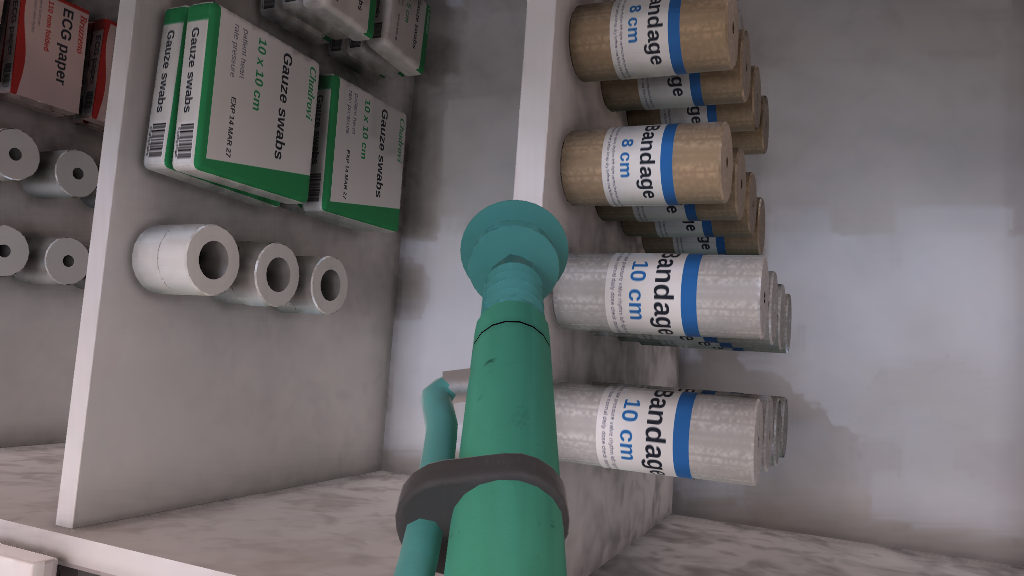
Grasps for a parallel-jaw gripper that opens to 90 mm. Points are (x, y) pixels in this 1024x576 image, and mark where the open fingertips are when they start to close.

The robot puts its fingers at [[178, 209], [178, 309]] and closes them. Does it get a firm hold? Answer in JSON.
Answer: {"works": true}

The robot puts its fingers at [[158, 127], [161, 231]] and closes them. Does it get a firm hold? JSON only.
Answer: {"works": false, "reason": "finger_hits_object"}

